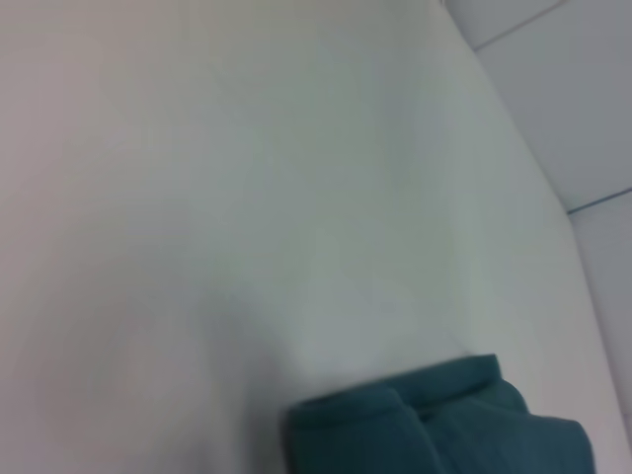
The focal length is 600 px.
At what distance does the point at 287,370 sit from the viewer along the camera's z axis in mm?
247

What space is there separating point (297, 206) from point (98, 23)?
0.123 metres

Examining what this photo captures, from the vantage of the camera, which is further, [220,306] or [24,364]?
[220,306]

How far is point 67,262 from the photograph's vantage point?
178 millimetres

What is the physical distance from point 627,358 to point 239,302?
818 millimetres

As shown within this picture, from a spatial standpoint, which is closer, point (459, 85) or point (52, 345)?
point (52, 345)

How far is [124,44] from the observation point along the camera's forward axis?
0.780ft

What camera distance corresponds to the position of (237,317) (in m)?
0.233

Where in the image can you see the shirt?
(434,426)

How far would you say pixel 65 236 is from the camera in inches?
7.13

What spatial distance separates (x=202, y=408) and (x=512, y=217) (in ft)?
1.895

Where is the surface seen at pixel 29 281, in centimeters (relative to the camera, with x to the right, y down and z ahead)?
(-7.6, 1.1, 16.6)

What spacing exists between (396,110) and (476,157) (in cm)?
20.5

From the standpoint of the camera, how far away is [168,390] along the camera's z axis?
0.630 feet

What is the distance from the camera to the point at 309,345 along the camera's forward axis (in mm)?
267

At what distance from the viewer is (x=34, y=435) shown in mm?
152

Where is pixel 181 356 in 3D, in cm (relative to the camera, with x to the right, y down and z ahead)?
(-4.3, 3.9, 20.1)

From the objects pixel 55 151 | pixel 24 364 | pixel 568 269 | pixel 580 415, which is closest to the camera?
pixel 24 364
